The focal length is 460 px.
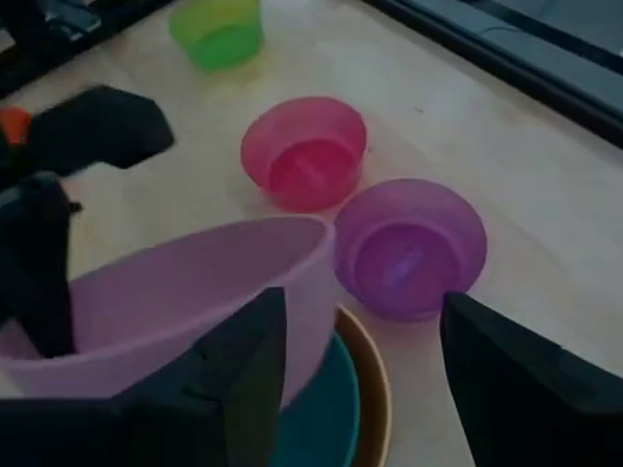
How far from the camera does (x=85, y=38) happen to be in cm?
65.3

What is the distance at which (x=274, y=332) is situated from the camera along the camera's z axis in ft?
0.293

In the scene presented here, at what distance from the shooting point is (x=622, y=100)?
1.351 m

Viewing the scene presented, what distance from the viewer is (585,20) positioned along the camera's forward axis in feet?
5.099

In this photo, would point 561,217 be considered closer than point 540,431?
No

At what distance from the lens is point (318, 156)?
470 mm

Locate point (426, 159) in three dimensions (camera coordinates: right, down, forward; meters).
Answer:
(0.112, -0.072, 0.445)

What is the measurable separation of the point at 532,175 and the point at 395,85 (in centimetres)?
18.0

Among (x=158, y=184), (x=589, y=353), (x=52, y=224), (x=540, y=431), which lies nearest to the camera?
(x=540, y=431)

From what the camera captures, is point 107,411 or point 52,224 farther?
point 52,224

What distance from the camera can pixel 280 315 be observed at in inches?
3.72

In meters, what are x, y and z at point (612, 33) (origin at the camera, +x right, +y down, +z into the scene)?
(1.003, -0.668, 1.503)

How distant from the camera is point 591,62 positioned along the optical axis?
1.449 m

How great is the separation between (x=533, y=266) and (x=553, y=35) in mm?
1514

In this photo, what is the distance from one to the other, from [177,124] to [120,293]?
339mm

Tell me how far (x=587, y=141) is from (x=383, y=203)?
207mm

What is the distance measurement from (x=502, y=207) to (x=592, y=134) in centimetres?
12.2

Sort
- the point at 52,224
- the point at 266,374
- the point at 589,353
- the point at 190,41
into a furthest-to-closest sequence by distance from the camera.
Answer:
1. the point at 190,41
2. the point at 589,353
3. the point at 52,224
4. the point at 266,374

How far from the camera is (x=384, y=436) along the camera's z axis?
25.2 centimetres

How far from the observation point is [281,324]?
0.316ft

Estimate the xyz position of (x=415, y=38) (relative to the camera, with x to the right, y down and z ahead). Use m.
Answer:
(0.124, -0.232, 0.542)

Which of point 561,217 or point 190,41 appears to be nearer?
point 561,217
